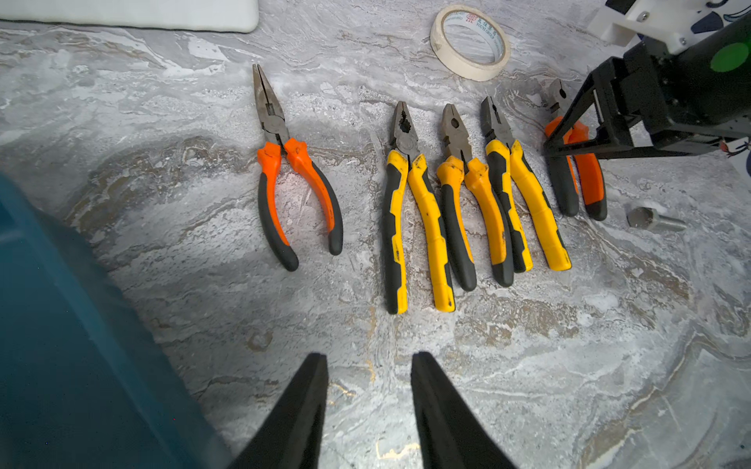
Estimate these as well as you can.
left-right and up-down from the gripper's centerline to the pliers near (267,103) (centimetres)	8.2 to the left, 7.2 up
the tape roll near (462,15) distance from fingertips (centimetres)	38.0
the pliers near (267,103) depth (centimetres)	20.9
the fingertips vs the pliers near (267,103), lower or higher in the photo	lower
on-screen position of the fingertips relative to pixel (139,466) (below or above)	above
